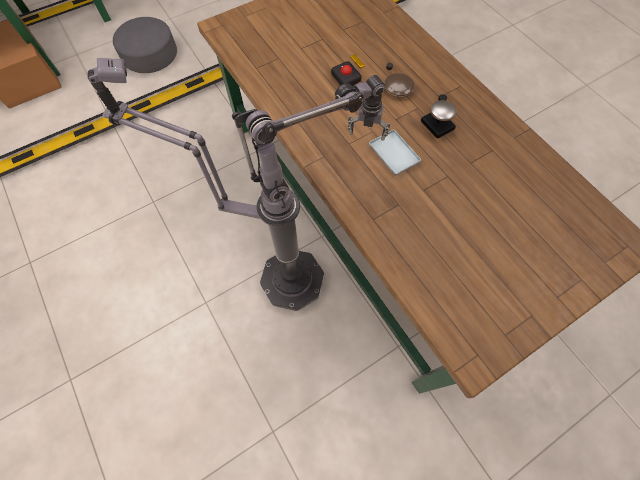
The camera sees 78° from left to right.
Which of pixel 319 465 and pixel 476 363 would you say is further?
pixel 319 465

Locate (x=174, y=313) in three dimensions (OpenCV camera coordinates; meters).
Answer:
(-0.839, 0.424, 2.265)

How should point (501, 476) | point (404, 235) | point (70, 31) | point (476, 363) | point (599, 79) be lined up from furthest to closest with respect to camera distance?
point (70, 31) → point (599, 79) → point (501, 476) → point (404, 235) → point (476, 363)

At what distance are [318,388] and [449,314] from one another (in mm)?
970

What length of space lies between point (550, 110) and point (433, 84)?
1537mm

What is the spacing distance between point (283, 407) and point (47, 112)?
2699 mm

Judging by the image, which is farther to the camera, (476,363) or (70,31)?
(70,31)

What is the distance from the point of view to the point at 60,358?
2160 mm

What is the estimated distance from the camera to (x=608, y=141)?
9.131 feet

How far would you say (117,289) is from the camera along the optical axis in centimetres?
232.5

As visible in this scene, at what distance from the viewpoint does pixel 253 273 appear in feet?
7.768

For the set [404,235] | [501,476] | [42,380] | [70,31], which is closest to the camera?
[404,235]

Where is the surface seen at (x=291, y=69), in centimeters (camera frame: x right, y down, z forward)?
(-14.1, -84.5, 194.6)

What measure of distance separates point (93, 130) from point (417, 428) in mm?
2856

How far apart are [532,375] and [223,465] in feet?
5.520

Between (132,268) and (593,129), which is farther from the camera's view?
(593,129)

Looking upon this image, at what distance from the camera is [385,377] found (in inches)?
83.47

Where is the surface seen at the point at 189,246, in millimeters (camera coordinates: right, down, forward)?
(-811, 40, 2442)

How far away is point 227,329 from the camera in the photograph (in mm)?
2227

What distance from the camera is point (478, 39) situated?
10.551 feet

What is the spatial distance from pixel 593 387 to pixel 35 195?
354.7 cm

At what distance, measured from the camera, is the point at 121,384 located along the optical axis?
210.4 cm

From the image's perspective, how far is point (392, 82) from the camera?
6.098ft
